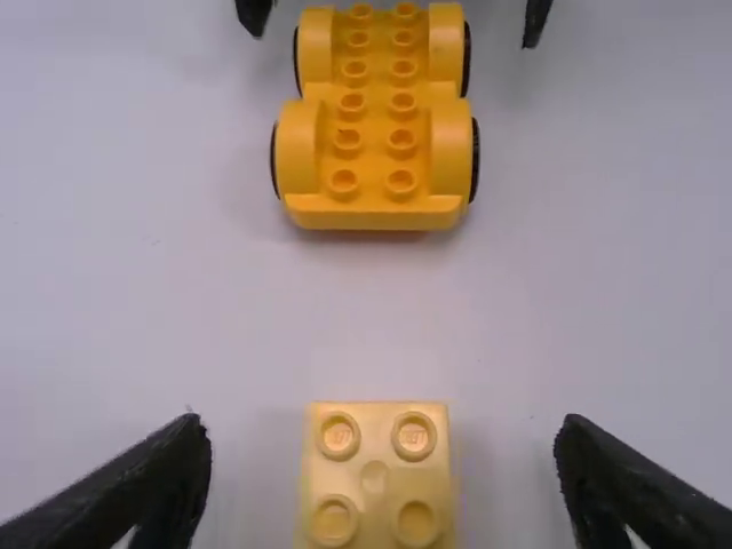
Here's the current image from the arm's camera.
**Question:** Distance to the surface at (x=558, y=265) exceeds distance to the surface at (x=348, y=407) by how much?
**Answer:** 39 mm.

**Question:** Distance to the surface at (x=74, y=134) exceeds distance to the surface at (x=399, y=122) by how much?
**Answer:** 35 mm.

**Question:** what is distance of the surface at (x=64, y=459) to the camera
**Answer:** 117 mm.

